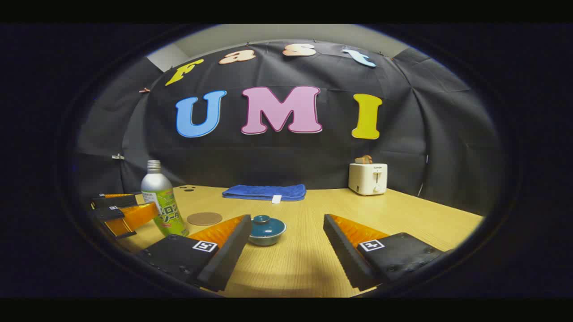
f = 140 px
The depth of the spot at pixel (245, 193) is 0.542 m.
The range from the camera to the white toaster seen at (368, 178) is 0.477 m.
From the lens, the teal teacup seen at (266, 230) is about 0.198 m away.
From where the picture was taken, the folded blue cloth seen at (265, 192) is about 0.568 m away.
